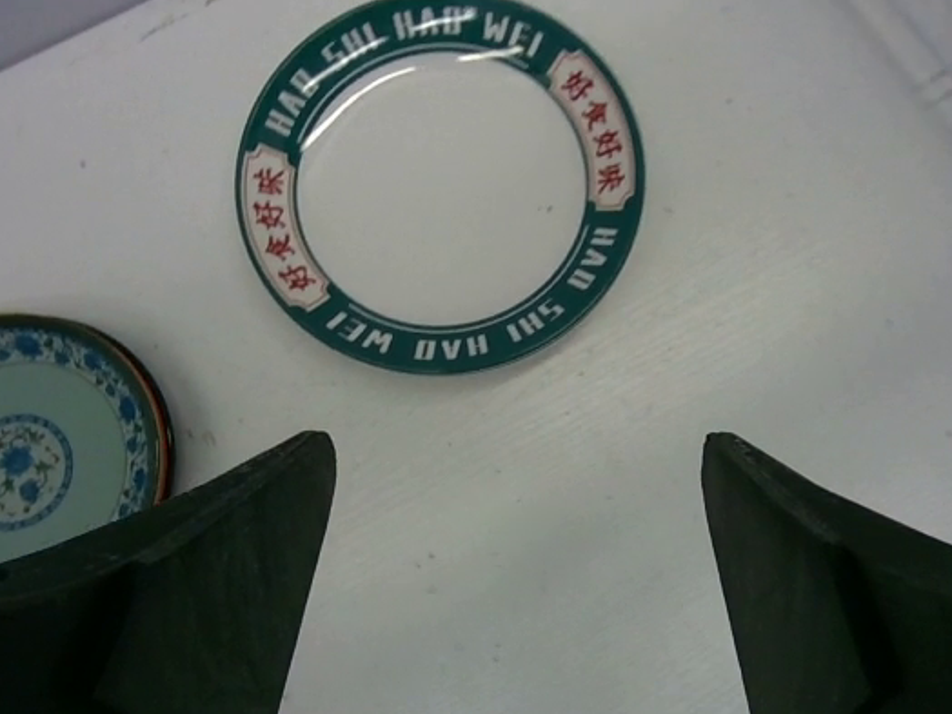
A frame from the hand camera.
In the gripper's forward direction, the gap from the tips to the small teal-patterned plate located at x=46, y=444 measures 10.0 cm.
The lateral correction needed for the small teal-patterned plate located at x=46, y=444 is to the left.
